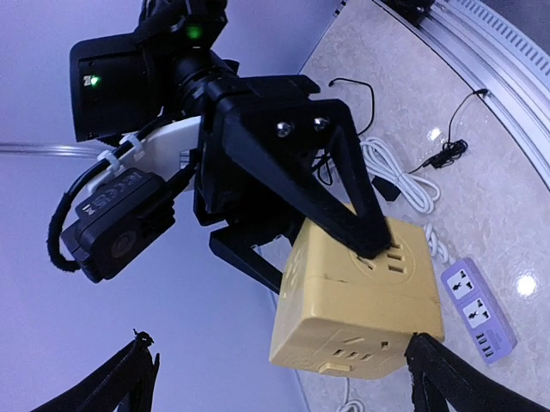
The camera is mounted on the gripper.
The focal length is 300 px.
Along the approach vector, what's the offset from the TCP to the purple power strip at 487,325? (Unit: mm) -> 154 mm
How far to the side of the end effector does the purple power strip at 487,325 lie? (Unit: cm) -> 28.9 cm right
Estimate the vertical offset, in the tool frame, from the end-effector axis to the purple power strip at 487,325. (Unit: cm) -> 20.1 cm down
